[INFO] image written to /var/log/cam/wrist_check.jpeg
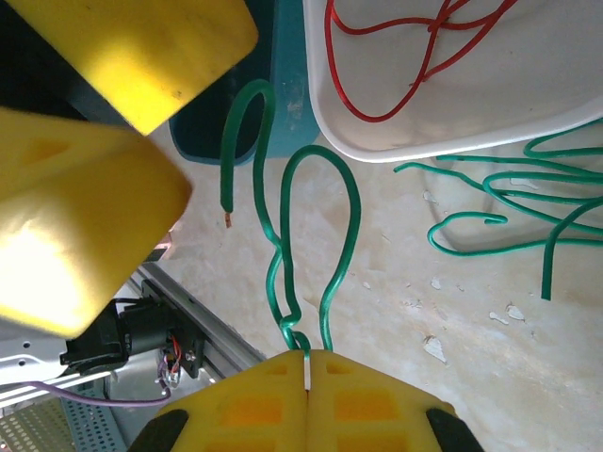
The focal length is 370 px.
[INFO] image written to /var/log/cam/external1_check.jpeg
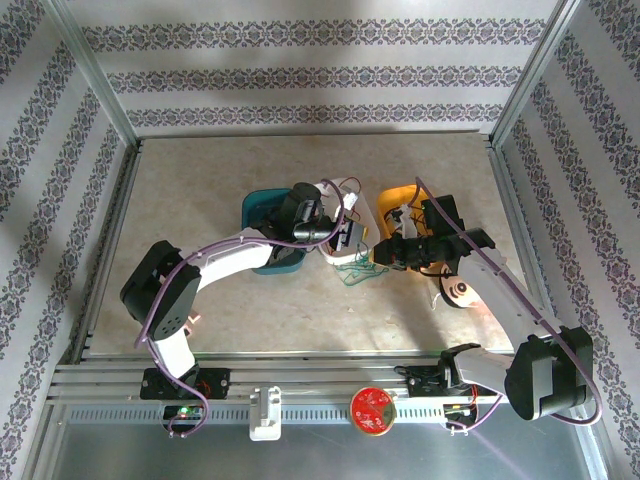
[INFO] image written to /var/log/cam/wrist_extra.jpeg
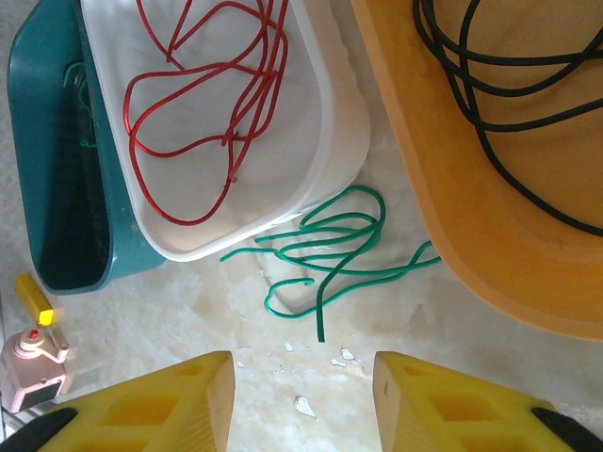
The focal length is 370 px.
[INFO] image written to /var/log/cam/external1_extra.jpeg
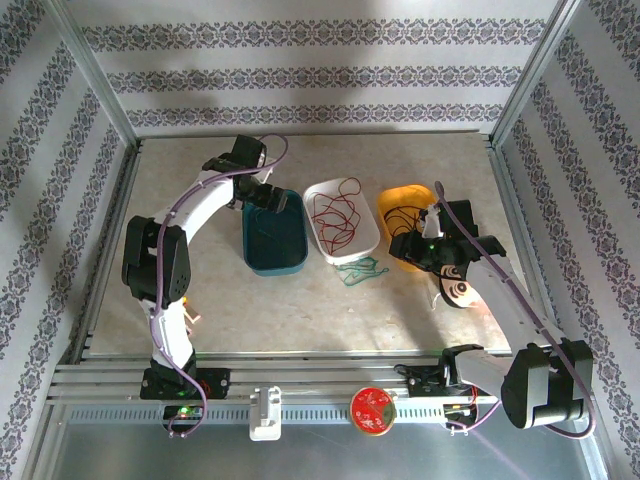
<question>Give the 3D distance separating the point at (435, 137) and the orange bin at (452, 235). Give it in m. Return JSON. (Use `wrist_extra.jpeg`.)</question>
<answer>{"estimate_m": 0.043}</answer>
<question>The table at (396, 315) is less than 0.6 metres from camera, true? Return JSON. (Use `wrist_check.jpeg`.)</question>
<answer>{"estimate": true}</answer>
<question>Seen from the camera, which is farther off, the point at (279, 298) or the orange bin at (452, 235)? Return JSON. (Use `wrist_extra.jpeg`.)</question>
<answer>{"estimate": "point at (279, 298)"}</answer>
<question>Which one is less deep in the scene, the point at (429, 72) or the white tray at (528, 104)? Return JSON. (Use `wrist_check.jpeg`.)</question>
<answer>{"estimate": "white tray at (528, 104)"}</answer>
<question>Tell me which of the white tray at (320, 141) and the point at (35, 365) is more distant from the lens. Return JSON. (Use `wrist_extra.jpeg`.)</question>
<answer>{"estimate": "point at (35, 365)"}</answer>
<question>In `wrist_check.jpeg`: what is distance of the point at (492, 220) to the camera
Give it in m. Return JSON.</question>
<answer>{"estimate_m": 0.204}</answer>
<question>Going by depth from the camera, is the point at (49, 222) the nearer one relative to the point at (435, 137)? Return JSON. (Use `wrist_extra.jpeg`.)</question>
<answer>{"estimate": false}</answer>
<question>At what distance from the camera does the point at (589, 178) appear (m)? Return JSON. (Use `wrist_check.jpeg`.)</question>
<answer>{"estimate_m": 0.171}</answer>
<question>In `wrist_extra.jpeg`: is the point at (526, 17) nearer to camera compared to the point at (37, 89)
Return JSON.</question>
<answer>{"estimate": true}</answer>
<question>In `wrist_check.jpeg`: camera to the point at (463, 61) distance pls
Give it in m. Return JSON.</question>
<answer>{"estimate_m": 0.208}</answer>
